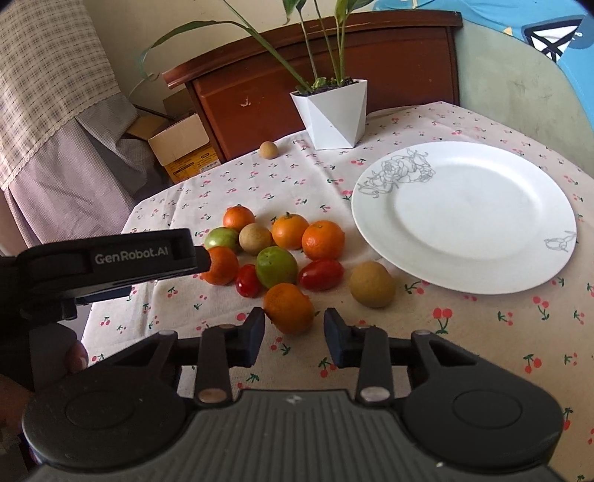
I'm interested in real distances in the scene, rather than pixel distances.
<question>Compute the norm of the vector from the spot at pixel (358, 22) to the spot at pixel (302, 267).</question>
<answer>36 centimetres</answer>
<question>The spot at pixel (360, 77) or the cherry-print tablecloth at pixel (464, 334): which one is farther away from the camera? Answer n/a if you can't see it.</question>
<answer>the spot at pixel (360, 77)</answer>
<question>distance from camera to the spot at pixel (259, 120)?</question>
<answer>39 centimetres</answer>
